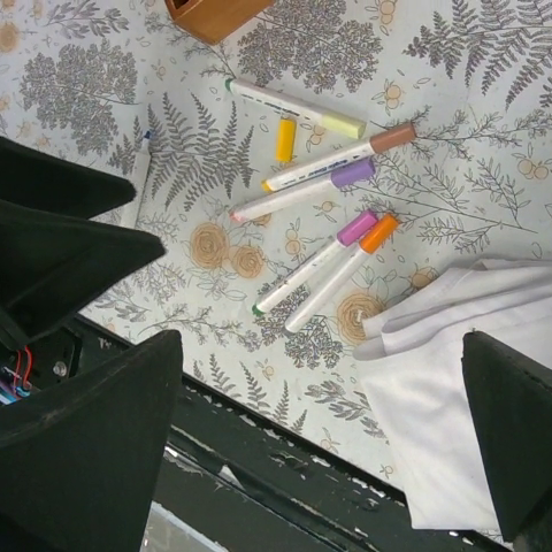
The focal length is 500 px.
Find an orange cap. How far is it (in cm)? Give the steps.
Location: (382, 230)
Opposite edges: (364, 250), (394, 217)
Apparent span = √((394 - 364)² + (250 - 217)²) = 45 px
True span ≈ 3.1 cm
Depth = focal length · true span / apparent span = 500 · 3.1 / 45 = 34.4 cm
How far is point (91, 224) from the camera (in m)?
0.240
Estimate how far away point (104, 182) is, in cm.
30.6
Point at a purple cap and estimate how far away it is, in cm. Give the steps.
Location: (351, 232)
Opposite edges: (341, 242), (373, 214)
Apparent span = √((373 - 341)² + (242 - 214)²) = 43 px
True span ≈ 3.1 cm
Depth = focal length · true span / apparent span = 500 · 3.1 / 43 = 36.0 cm
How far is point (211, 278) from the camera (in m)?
0.424
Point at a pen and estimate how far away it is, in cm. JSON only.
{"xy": [358, 171], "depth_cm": 35.8}
